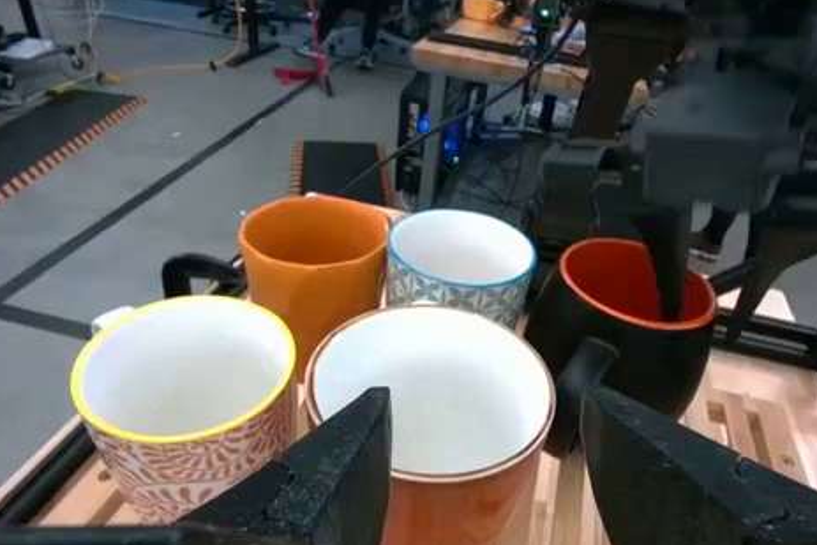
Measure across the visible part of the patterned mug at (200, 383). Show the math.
Actual span ≈ 8.4 cm
Endpoints: (95, 442), (289, 334)
Apparent span = sqrt((289 - 95)^2 + (442 - 334)^2) = 222 px
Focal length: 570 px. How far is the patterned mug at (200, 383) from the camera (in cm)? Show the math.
Distance = focal length * actual span / apparent span = 570 * 8.4 / 222 = 21.6 cm
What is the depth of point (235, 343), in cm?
24.8
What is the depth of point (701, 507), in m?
0.067
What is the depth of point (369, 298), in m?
0.346
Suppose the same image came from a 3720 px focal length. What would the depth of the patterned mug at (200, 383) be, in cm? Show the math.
Distance = focal length * actual span / apparent span = 3720 * 8.4 / 222 = 140.8 cm
